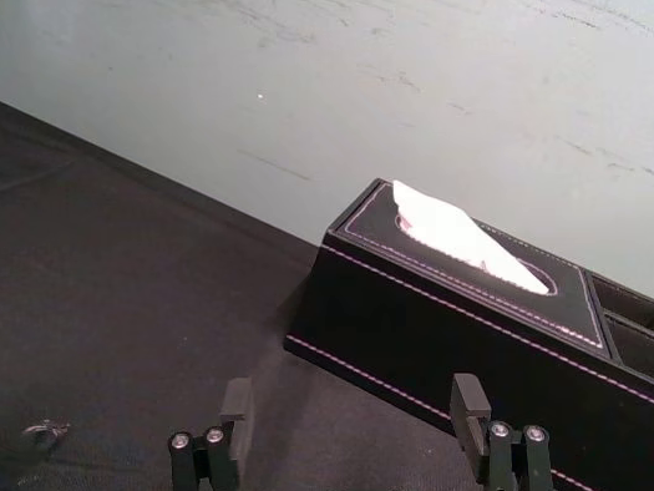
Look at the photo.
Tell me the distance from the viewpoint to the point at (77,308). Approximately 30.6cm.
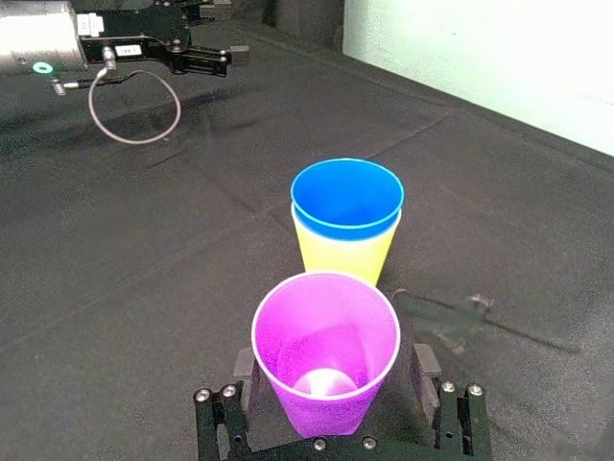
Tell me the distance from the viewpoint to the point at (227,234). Approximately 32.6cm.
